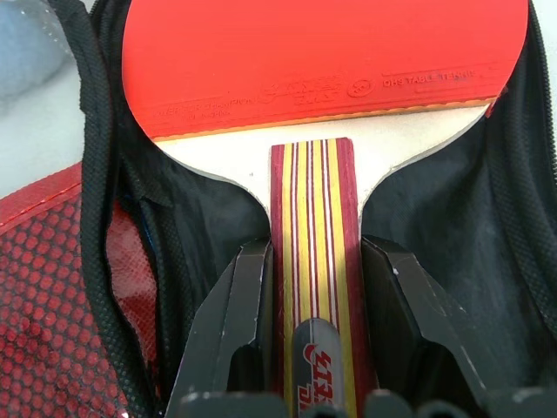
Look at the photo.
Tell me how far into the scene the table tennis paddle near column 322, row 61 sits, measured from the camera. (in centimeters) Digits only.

11.1

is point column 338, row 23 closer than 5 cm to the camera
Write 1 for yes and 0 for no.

0

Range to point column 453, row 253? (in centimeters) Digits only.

10.5

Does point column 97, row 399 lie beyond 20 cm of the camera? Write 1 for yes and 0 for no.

0

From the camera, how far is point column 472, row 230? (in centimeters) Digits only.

10.7

